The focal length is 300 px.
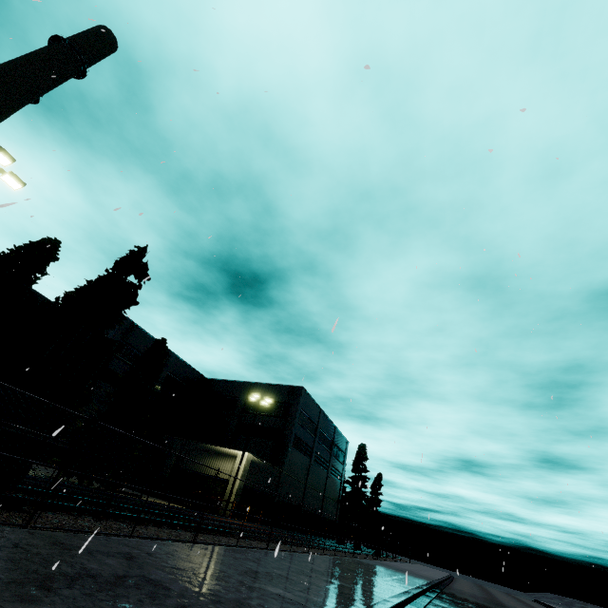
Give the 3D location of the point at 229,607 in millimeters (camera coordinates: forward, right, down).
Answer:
(4465, -1095, 4458)

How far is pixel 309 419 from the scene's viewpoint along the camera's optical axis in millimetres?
41781

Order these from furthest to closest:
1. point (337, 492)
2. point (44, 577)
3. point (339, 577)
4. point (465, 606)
1. point (337, 492)
2. point (465, 606)
3. point (339, 577)
4. point (44, 577)

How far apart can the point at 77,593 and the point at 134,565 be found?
6.65 ft

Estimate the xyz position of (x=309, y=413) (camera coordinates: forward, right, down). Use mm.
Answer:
(41562, 714, 15001)

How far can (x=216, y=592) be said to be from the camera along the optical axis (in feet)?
16.4

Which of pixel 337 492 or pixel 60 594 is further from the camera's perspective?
pixel 337 492

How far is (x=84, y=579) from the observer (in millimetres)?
3932

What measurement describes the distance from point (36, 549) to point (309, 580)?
22.5ft

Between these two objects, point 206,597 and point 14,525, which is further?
point 14,525

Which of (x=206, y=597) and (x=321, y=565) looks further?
(x=321, y=565)

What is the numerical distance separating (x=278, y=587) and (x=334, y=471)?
1931 inches

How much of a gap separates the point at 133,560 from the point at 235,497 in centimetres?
2416

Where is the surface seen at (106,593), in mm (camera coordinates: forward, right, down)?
(3725, -2415, 3544)

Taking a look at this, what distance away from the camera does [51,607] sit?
3014 millimetres

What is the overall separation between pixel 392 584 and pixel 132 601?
13863mm

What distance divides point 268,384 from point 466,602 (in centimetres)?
2890

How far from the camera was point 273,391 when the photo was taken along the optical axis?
40781mm

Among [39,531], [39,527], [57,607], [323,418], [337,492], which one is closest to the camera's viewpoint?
[57,607]

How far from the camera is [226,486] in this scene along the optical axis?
27.0 meters

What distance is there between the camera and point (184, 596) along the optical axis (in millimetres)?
4402

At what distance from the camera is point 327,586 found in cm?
829

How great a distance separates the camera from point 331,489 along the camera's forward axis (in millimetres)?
48344
